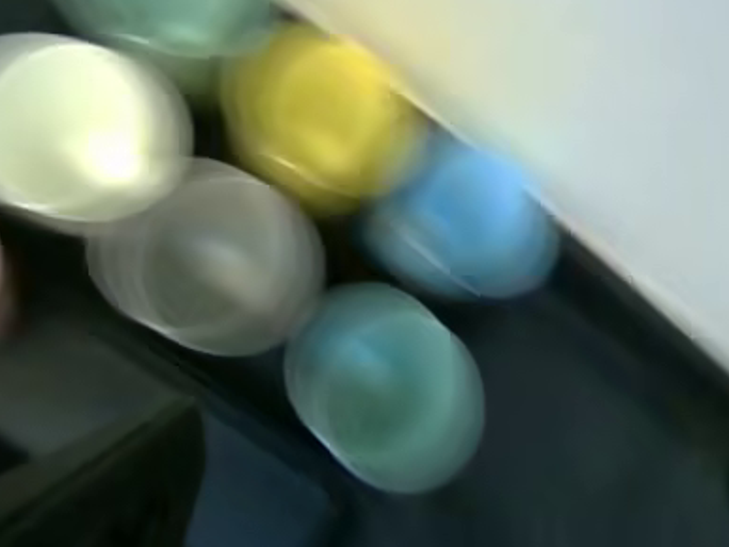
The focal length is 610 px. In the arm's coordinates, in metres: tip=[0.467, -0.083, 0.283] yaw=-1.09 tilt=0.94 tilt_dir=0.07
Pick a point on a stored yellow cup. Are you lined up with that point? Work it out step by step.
Stored yellow cup: pixel (323, 119)
Spot straight below the gripper: (228, 476)
Gap right in the image ≈ 0.008 m
Gap up in the image ≈ 0.163 m
Image right, in the arm's axes = (cos(yaw), sin(yaw)) = (cos(-1.09), sin(-1.09)) = (0.462, -0.887)
Image up, in the arm's axes = (-sin(yaw), cos(yaw)) = (0.887, 0.462)
Move = gap right × image right + gap up × image up = 0.008 × (0.462, -0.887) + 0.163 × (0.887, 0.462) = (0.148, 0.068) m
Target = tip + move = (0.467, -0.083) + (0.148, 0.068) = (0.615, -0.015) m
Distance to move = √(0.148² + 0.068²) = 0.163 m
Lined up (within 0.02 m)? 0.163 ≥ 0.02, so no
